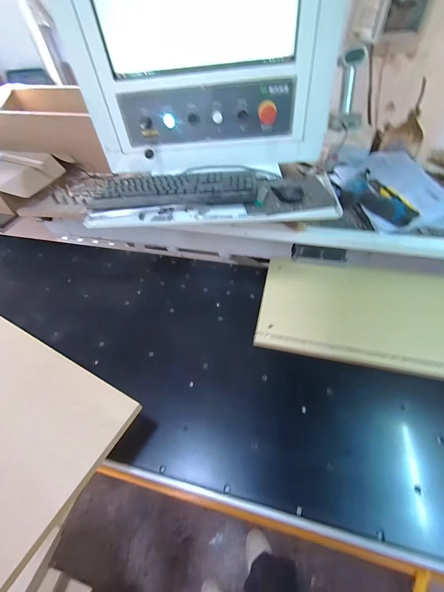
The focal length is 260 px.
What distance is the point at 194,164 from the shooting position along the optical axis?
0.802 meters

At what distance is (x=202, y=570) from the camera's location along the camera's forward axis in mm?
1071

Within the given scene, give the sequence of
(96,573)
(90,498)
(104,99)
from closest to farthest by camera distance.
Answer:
(104,99) → (96,573) → (90,498)

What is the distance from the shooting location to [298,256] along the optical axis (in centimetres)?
83.2

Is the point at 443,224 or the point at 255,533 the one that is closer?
the point at 443,224

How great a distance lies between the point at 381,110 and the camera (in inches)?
82.09

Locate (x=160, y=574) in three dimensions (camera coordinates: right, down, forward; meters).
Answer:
(-0.250, 1.129, 1.066)

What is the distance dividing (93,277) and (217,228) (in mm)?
444

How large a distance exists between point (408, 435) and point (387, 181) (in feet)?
2.287

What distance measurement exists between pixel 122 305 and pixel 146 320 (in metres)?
0.105

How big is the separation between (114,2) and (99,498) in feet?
5.769

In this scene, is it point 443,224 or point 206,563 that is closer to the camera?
point 443,224

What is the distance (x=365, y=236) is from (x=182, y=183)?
0.527 m

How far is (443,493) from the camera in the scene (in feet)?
1.522

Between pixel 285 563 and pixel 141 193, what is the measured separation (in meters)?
0.944

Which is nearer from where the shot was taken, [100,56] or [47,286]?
[100,56]

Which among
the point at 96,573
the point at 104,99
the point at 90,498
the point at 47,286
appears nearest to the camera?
the point at 104,99

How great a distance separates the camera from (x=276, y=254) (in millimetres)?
1023

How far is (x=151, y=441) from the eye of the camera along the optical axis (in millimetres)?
532

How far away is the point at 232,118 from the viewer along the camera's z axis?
2.271 ft

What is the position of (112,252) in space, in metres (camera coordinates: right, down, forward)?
(-0.395, -0.156, 0.951)

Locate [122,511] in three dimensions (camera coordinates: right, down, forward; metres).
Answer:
(-0.457, 0.989, 1.209)

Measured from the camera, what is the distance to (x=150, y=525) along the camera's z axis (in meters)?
1.177
